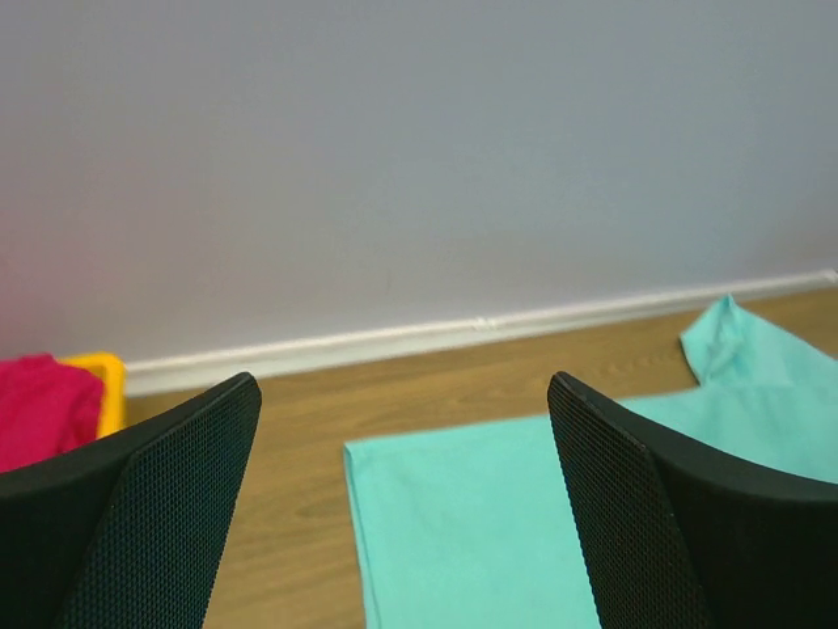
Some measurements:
[INFO] depth to the cloth seen at (x=50, y=400) (metres): 0.361
